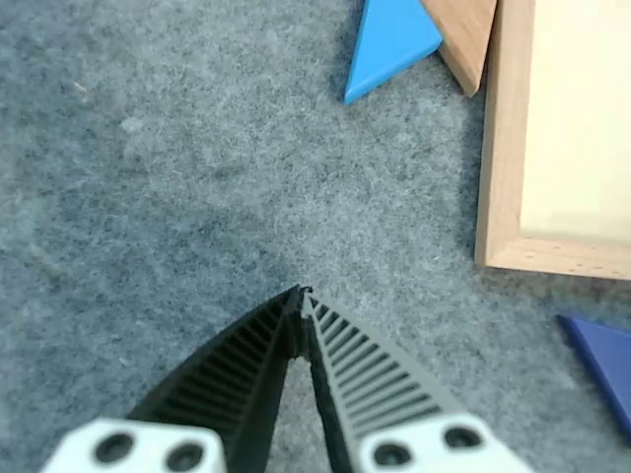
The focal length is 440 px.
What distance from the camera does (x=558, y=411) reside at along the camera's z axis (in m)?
0.134

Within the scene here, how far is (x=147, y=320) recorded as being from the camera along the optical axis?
5.24 inches

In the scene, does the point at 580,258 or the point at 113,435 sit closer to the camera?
the point at 113,435

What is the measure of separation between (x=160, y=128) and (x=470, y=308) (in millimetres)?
109

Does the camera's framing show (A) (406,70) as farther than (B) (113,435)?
Yes

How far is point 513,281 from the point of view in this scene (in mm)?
136

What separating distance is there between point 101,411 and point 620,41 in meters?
0.194

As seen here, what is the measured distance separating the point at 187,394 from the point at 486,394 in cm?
9.1

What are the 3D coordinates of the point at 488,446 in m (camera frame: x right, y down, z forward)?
(0.027, 0.033, 0.070)

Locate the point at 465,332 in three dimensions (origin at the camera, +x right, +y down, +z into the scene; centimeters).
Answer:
(4.6, 2.9, 13.5)

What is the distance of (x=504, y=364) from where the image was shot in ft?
0.441

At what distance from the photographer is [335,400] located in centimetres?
8.3

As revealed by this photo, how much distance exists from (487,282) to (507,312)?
1.1 cm

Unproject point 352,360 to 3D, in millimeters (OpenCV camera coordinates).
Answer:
(8, 26, 94)

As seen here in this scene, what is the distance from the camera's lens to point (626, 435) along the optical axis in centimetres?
13.3

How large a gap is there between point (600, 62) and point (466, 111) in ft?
0.146

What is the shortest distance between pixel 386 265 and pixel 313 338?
0.133ft

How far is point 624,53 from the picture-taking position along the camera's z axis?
0.138m

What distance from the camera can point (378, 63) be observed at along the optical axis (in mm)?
130

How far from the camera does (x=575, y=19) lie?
138 mm
